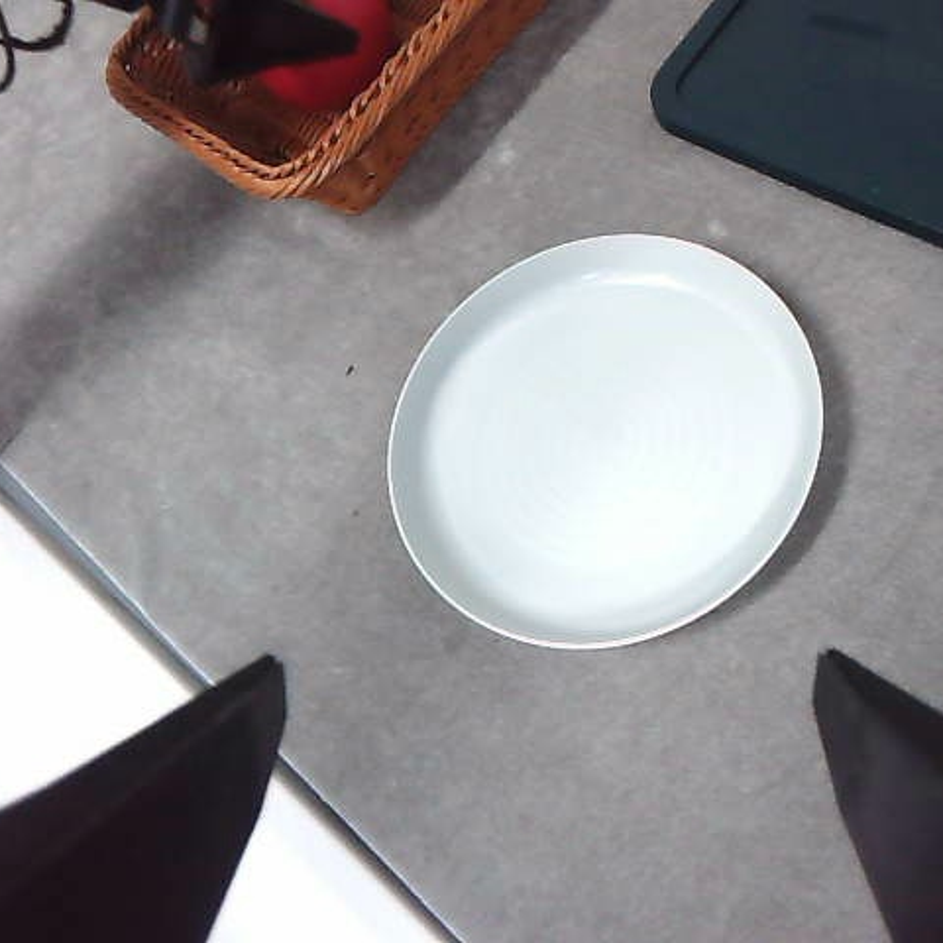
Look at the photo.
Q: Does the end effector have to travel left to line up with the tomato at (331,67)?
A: Yep.
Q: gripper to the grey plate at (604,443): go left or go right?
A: right
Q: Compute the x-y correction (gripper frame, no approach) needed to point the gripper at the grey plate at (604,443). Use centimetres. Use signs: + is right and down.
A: [2.3, 5.5]
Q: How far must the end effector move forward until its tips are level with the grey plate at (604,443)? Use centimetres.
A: 25.4
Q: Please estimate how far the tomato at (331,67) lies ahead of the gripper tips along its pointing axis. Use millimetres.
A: 394
